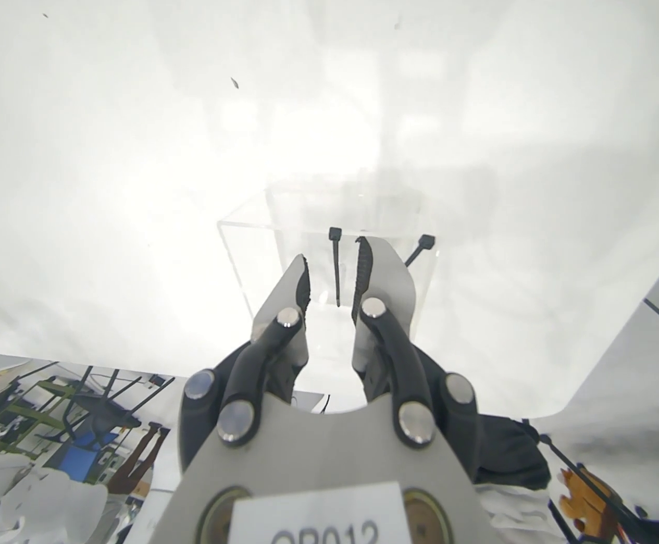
<question>Pixel (595, 184) — depth, in cm? Format: JSON</question>
<answer>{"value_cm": 9.3}</answer>
<question>Pixel (289, 57) — depth, in cm? Format: JSON</question>
<answer>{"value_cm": 8.9}</answer>
<question>Pixel (331, 340) — depth, in cm? Format: JSON</question>
<answer>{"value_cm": 20.7}</answer>
<question>Pixel (144, 406) — depth, in cm? Format: JSON</question>
<answer>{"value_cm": 312.6}</answer>
